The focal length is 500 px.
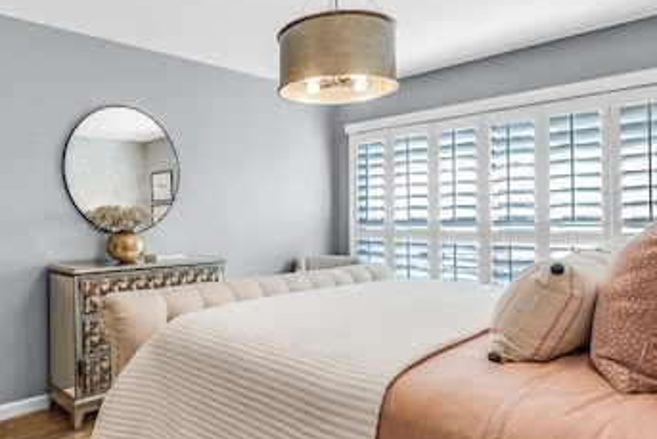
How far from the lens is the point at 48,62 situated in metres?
2.93

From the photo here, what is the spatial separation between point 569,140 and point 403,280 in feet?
5.73

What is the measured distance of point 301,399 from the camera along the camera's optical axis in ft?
4.36

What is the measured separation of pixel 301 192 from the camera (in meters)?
4.83

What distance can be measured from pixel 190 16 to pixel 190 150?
109 centimetres

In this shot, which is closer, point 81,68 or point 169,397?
point 169,397

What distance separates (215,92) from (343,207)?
1.80 meters

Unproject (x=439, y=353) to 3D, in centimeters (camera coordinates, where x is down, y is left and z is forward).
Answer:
(38, -30, 154)

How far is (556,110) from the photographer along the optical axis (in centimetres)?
393

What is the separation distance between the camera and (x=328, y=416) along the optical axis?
1.28 metres

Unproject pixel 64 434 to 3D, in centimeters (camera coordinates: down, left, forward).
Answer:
(120, 148, 258)

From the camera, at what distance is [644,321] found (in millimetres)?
1295

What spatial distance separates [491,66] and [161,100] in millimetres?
2590

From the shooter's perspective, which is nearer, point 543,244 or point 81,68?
point 81,68

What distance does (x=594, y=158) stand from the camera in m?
3.81

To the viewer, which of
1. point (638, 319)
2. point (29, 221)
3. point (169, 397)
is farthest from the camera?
point (29, 221)

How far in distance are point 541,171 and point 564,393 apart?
304 centimetres

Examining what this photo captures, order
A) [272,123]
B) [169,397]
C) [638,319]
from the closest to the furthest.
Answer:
[638,319]
[169,397]
[272,123]

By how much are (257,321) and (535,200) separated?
286 centimetres

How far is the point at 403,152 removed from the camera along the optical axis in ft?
15.3

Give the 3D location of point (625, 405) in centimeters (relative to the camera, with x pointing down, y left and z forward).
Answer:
(38, -59, 118)

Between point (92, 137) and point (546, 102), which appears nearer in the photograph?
point (92, 137)

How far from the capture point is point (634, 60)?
146 inches
